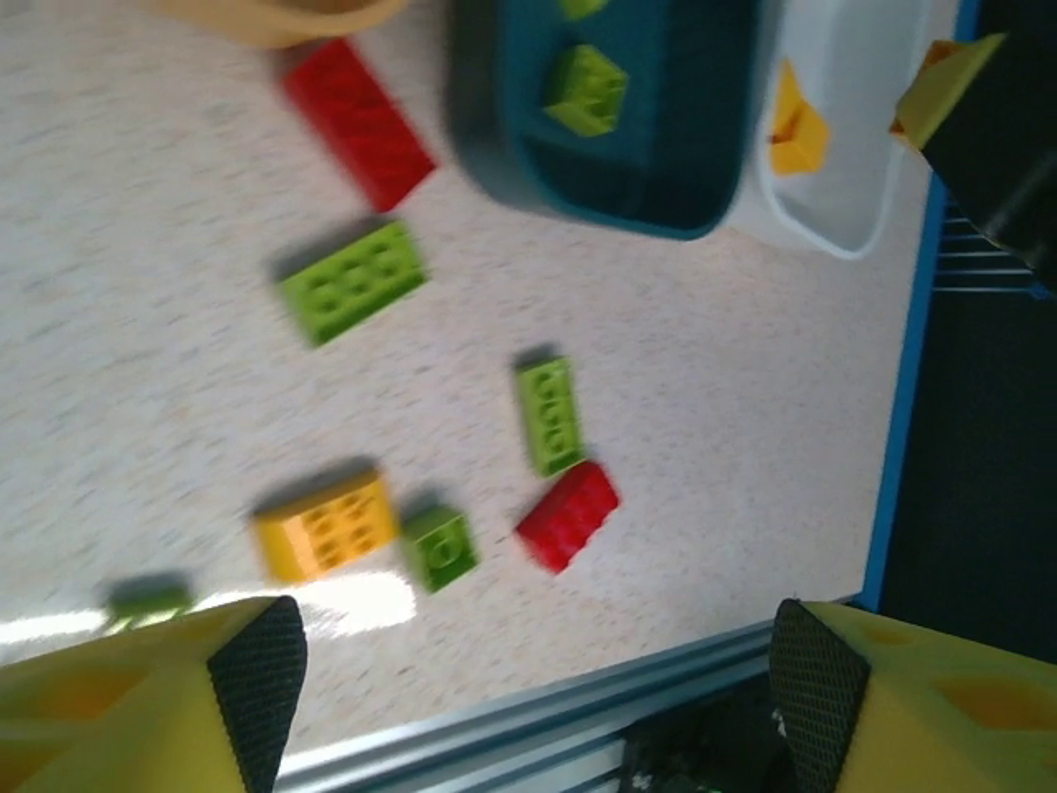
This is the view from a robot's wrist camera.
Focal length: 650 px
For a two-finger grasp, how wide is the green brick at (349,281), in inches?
about 1.2in

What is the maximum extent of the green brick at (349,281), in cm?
about 6.3cm

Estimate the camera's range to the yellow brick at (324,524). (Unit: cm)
about 27.7cm

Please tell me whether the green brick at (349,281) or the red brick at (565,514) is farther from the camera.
the red brick

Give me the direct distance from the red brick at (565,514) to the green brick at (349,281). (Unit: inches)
about 6.9in

